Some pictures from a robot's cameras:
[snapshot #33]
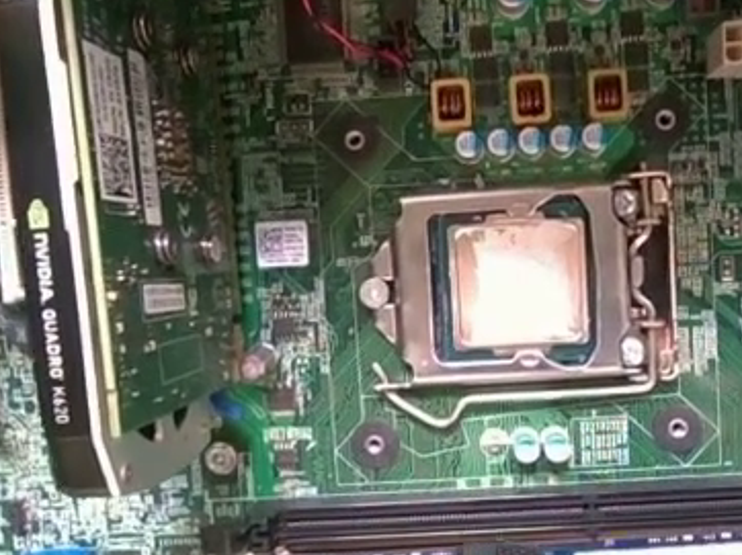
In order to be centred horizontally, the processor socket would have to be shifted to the left.
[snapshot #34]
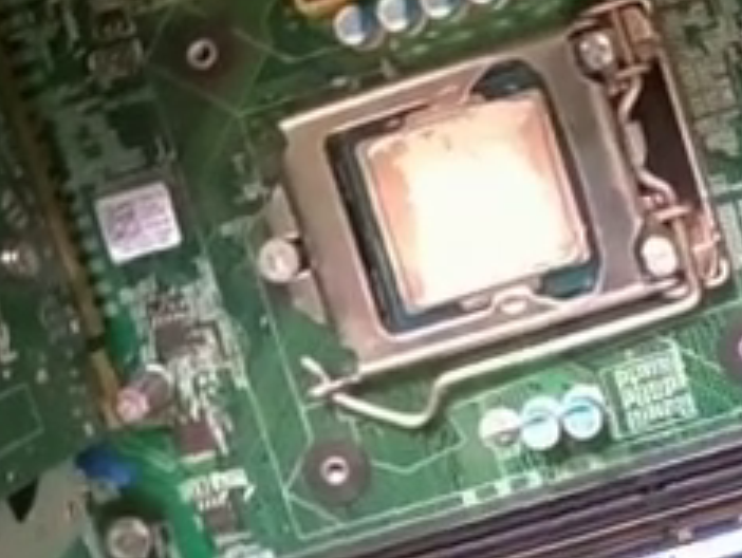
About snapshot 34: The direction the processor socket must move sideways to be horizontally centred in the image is left.
